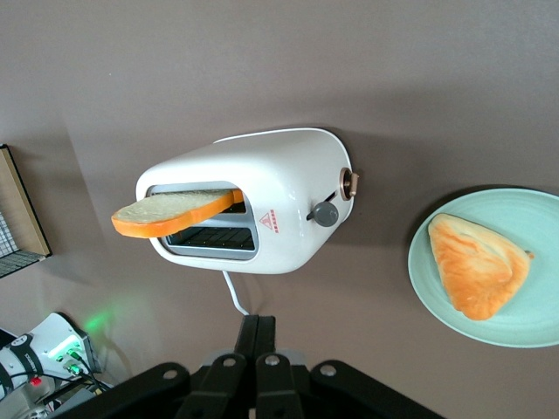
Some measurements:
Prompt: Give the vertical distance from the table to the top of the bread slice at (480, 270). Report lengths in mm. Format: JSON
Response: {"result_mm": 48}

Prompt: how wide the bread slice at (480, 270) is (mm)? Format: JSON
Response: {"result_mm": 111}

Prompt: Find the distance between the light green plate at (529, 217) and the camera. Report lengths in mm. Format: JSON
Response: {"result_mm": 356}

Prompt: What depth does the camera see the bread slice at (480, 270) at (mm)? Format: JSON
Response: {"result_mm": 358}

